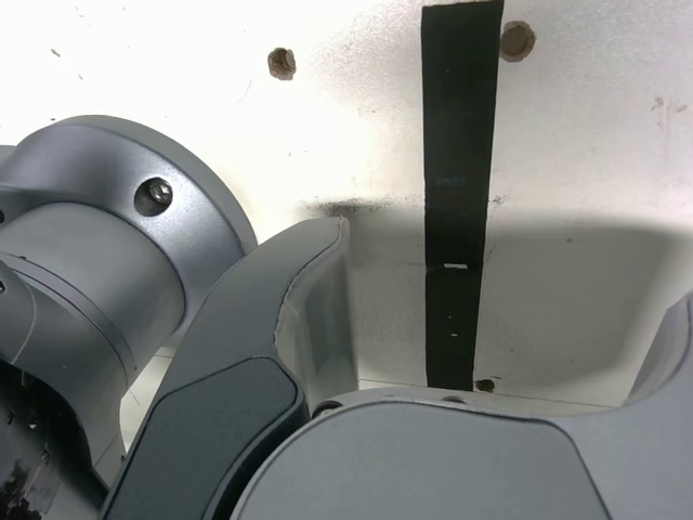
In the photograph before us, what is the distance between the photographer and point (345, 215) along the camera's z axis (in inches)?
5.82

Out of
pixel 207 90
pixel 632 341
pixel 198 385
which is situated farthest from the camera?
pixel 632 341

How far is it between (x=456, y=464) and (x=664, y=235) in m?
0.117

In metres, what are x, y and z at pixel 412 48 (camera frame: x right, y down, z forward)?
(0.019, -0.057, 0.113)

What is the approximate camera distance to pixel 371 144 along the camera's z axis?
5.16 inches

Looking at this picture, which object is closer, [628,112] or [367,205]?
[628,112]

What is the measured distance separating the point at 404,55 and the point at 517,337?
111 millimetres

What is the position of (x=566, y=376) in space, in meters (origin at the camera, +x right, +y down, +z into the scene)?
(0.091, 0.047, 0.170)

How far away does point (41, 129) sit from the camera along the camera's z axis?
0.146 meters

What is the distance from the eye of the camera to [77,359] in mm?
111

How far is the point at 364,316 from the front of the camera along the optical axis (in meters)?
0.175

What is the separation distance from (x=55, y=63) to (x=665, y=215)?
0.198 m

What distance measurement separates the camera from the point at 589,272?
141mm

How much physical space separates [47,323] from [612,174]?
0.158 m

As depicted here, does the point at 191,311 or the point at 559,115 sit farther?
the point at 191,311

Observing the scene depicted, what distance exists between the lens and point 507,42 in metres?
0.108

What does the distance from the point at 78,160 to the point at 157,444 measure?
11.2 cm

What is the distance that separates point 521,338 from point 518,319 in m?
0.010

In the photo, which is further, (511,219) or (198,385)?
(511,219)

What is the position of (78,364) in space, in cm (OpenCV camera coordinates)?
(-7.0, 2.8, 11.1)

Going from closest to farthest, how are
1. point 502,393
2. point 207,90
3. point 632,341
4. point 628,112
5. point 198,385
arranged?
point 198,385
point 628,112
point 207,90
point 632,341
point 502,393

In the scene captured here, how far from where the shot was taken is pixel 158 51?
128 mm

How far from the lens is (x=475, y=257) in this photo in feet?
0.482
